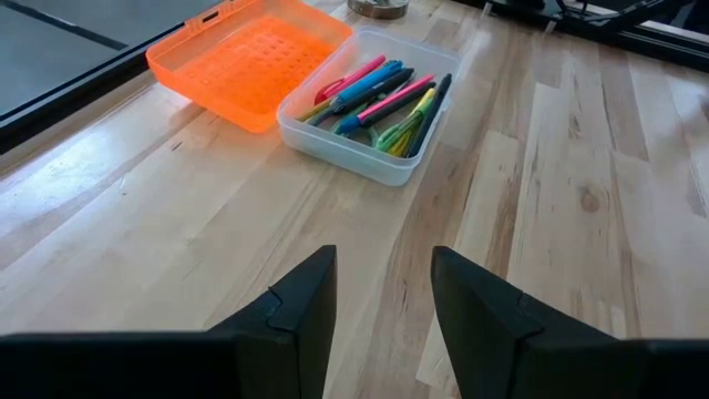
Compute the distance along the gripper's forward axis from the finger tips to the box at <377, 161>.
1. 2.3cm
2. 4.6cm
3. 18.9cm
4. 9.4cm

3.

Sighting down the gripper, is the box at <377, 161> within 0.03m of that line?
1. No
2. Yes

2.

